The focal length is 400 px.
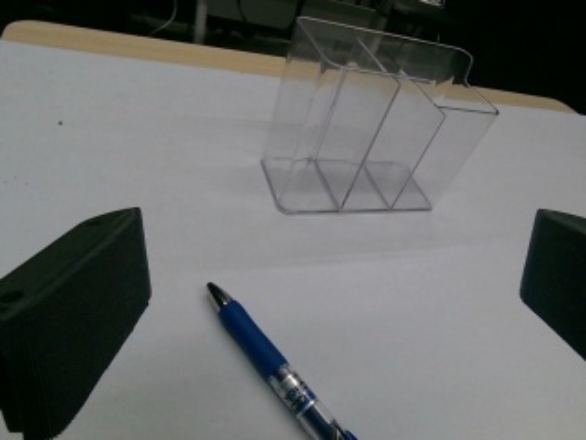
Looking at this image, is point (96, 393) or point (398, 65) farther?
point (398, 65)

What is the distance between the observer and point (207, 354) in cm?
18.0

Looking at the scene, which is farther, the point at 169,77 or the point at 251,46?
the point at 251,46

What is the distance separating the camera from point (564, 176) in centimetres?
40.9

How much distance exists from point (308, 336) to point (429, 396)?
6.6cm

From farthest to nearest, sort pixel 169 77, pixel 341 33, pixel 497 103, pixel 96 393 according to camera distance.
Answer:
pixel 497 103
pixel 169 77
pixel 341 33
pixel 96 393

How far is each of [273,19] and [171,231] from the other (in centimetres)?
159.1

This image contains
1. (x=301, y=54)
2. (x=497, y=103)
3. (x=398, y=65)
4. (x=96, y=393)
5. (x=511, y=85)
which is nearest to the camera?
(x=96, y=393)

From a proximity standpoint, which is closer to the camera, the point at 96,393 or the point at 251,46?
the point at 96,393

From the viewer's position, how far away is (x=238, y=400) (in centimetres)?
16.9

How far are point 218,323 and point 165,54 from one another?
31.9 cm

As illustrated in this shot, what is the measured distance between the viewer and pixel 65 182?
0.23 m

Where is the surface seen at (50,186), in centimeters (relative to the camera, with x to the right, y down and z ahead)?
(-13.5, -1.9, 22.5)

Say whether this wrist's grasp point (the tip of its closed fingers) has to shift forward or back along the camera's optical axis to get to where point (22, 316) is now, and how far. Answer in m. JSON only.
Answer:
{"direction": "back", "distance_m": 0.056}

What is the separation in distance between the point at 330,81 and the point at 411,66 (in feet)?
0.32

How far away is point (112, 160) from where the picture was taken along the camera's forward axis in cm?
25.3

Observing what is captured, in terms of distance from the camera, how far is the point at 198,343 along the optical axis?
0.18 metres

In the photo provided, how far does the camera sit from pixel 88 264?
0.07m

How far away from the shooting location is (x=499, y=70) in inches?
53.06

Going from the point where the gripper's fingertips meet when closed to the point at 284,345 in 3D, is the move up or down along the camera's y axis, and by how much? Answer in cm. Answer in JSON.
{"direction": "down", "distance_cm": 5.9}

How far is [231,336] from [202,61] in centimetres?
32.3

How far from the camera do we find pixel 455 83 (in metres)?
0.27

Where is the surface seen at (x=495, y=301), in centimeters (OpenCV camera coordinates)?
(13.0, 5.2, 24.9)

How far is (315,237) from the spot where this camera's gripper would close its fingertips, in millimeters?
138

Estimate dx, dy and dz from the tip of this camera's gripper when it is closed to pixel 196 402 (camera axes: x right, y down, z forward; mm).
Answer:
(-54, 73, 53)

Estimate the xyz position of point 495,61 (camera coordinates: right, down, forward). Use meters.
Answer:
(0.704, -0.551, 1.344)

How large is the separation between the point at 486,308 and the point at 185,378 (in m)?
0.18
